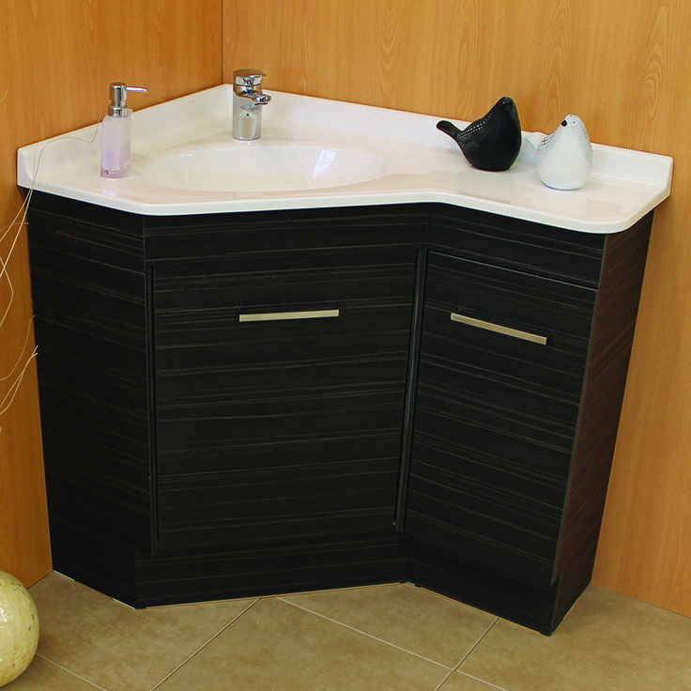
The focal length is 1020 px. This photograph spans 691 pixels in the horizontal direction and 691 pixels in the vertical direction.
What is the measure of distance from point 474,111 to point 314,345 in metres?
0.58

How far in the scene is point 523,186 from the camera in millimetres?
1817

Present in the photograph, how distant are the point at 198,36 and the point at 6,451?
36.3 inches

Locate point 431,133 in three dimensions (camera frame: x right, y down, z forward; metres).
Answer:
(0.17, -0.42, 2.04)

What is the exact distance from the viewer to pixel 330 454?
194 centimetres

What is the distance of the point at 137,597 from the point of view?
202 cm

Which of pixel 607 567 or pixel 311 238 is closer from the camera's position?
pixel 311 238

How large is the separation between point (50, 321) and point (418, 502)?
0.78m

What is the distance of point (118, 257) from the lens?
171 centimetres

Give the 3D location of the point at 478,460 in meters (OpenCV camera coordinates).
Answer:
(0.25, 0.21, 1.91)

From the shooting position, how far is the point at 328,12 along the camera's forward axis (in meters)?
2.06

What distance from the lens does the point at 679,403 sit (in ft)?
6.45

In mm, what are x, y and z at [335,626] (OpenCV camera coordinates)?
(-19, 550, 2004)

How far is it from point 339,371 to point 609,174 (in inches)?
24.3

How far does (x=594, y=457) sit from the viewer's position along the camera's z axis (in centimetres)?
196

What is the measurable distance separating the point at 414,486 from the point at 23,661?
0.78 m

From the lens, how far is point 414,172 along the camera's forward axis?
1.89 m

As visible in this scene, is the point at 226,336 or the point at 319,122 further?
the point at 319,122

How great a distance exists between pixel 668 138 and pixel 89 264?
3.44ft

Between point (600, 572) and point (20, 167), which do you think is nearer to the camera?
point (20, 167)

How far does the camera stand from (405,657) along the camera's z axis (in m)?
1.93
